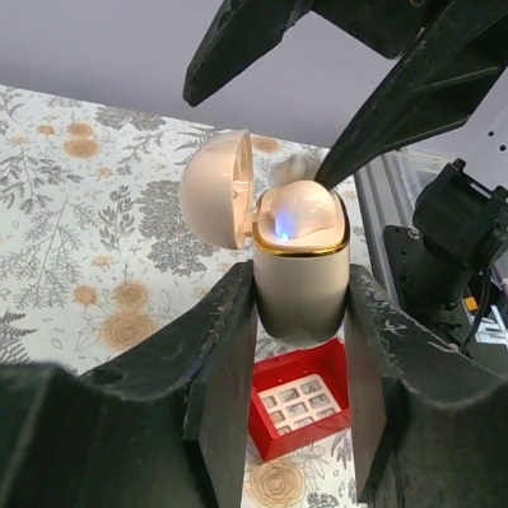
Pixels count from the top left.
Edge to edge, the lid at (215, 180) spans 0.017 m.
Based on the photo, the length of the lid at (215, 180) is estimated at 0.026 m.
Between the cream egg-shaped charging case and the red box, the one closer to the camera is the cream egg-shaped charging case.
